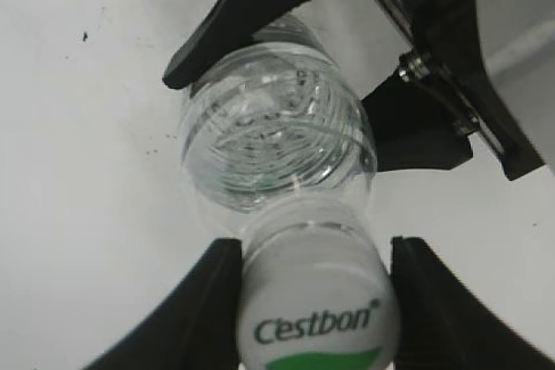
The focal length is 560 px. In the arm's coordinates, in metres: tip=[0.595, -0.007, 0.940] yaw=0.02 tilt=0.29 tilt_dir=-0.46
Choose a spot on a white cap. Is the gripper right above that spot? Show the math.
White cap: pixel (317, 327)
Where the gripper would land: (319, 285)
Gap right in the picture ≈ -0.005 m
Gap up in the picture ≈ 0.007 m, after correcting for the viewing angle (in raw pixels, the point is below the landing spot)
Picture right, in the arm's axes = (cos(yaw), sin(yaw)) = (cos(0.02), sin(0.02)) = (1.000, 0.020)
Picture up, in the arm's axes = (-sin(yaw), cos(yaw)) = (-0.020, 1.000)
Move = gap right × picture right + gap up × picture up = -0.005 × (1.000, 0.020) + 0.007 × (-0.020, 1.000) = (-0.005, 0.007) m
Goal = tip + move = (0.595, -0.007) + (-0.005, 0.007) = (0.590, 0.000) m
Distance to move = √((-0.005)² + 0.007²) = 0.009 m
Lined up (within 0.02 m)? 0.009 < 0.02, so yes
